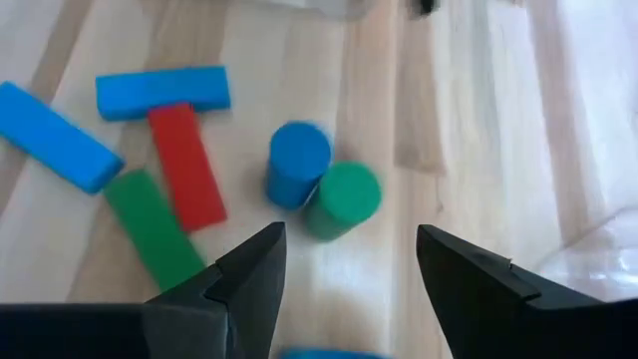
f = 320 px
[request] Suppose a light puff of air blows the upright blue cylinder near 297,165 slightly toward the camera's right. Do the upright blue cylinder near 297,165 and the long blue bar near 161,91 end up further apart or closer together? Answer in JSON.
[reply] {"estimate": "further apart"}
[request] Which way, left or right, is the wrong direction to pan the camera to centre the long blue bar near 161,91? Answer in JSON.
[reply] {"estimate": "right"}
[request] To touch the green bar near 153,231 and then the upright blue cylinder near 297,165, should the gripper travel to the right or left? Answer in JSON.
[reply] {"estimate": "right"}
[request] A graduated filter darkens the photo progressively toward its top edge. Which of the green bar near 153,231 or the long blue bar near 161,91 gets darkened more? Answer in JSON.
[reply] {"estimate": "the long blue bar"}
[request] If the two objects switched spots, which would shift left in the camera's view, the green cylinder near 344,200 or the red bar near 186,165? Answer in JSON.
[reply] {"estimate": "the green cylinder"}
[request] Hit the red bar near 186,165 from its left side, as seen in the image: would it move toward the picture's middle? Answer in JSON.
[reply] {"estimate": "yes"}
